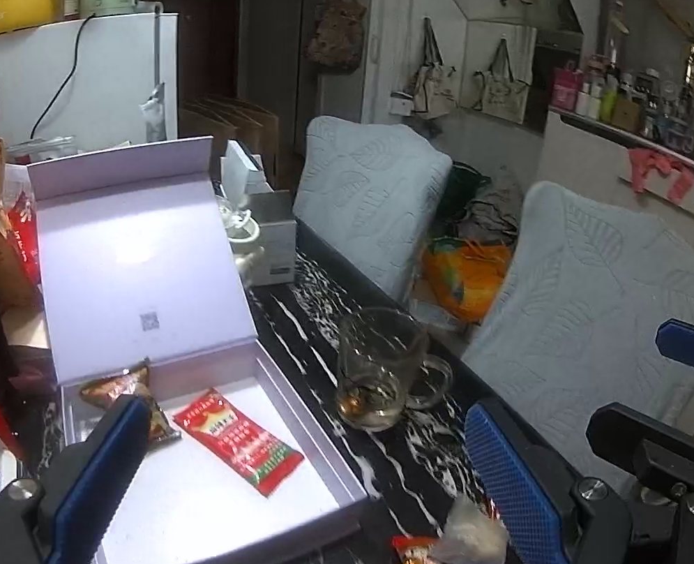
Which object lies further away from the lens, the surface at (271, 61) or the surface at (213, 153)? The surface at (271, 61), it's more distant.
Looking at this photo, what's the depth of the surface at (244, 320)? 45.7 cm from the camera.
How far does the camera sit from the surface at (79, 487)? That's 6.6 cm.
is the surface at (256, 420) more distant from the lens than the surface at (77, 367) Yes
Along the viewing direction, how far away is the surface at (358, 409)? Estimated at 41.2 cm.
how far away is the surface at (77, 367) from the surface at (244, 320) 18.7 cm
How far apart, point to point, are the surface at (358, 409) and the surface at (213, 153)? 95.6 cm or so.
